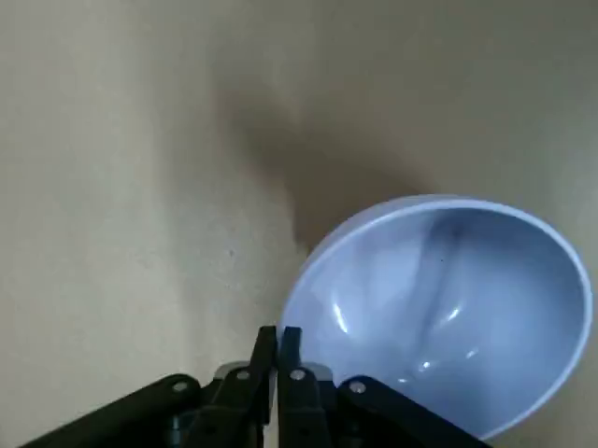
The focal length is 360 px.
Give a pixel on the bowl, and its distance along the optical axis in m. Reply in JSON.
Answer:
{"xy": [440, 290], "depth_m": 0.166}

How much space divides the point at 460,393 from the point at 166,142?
183mm

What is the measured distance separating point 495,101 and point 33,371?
1.050 ft

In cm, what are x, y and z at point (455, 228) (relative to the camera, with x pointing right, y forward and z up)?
(6.5, 15.2, 0.0)

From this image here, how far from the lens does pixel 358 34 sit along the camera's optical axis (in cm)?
16.4

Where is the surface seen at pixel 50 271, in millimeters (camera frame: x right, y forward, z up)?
(-146, 210, -25)

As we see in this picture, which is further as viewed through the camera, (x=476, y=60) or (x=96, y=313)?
(x=96, y=313)

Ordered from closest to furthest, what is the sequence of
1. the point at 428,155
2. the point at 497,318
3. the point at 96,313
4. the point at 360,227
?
the point at 360,227 < the point at 497,318 < the point at 428,155 < the point at 96,313

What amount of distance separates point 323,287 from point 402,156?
0.079 metres

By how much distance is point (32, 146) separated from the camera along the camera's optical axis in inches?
7.22

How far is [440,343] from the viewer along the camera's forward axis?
6.71 inches

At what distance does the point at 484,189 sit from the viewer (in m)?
0.191

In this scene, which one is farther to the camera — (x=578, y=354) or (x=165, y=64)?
(x=165, y=64)

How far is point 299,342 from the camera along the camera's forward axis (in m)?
0.136

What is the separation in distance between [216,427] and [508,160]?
7.19 inches

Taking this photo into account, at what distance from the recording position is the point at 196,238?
20.2cm

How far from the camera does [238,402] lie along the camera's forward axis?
94 mm

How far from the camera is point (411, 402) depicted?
96 mm
